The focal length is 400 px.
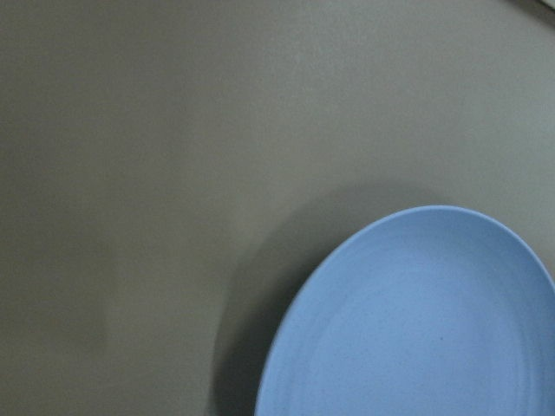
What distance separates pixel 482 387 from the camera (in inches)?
10.39

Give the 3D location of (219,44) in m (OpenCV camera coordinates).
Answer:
(-0.030, -0.087, 0.210)

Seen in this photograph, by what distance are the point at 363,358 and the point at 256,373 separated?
0.064 m

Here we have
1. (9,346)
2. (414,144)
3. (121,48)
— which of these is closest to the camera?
(9,346)

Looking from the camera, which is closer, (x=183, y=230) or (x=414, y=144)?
(x=183, y=230)

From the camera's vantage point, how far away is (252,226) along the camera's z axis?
21.2cm

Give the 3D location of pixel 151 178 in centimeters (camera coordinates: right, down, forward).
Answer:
(-6.1, -1.6, 19.4)

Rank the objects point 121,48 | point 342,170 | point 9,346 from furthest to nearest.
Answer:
point 342,170 > point 121,48 > point 9,346

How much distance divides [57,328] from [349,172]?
0.551 ft

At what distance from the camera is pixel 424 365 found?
0.811ft

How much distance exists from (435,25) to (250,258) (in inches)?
7.86

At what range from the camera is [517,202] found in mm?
290

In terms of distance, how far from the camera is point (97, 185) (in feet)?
0.606

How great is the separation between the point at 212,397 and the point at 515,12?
1.101 feet

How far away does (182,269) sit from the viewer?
0.197 metres

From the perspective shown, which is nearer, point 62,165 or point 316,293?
point 62,165

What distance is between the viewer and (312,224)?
0.226 m

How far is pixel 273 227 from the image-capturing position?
0.217 metres

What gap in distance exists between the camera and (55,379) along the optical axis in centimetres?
17.4

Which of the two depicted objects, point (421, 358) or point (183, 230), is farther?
point (421, 358)

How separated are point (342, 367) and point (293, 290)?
0.052 m

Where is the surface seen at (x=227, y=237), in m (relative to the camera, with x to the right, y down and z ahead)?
(-0.026, 0.014, 0.207)

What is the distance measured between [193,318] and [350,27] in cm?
19.0
